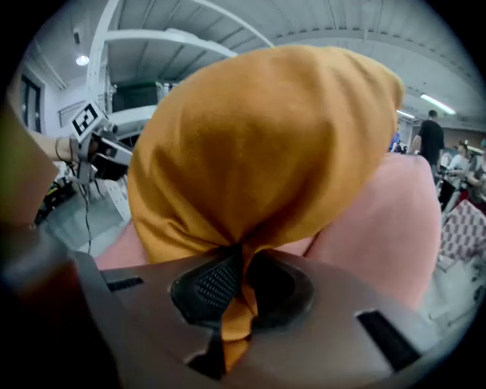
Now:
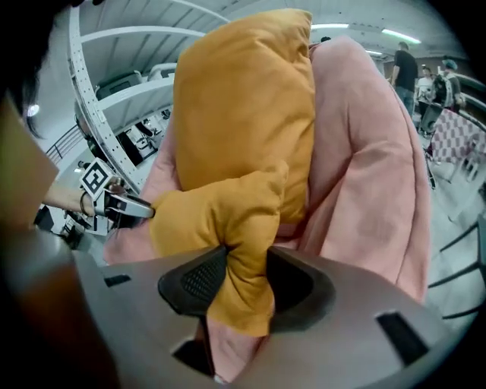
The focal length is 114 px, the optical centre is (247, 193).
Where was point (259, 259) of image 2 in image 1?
moved
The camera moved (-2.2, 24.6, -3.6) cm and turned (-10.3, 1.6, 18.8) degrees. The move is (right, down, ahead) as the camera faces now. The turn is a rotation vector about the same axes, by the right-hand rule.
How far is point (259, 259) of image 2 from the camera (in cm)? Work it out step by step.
In image 1: it moved, so can't triangulate
Estimated depth ≈ 9.2 cm
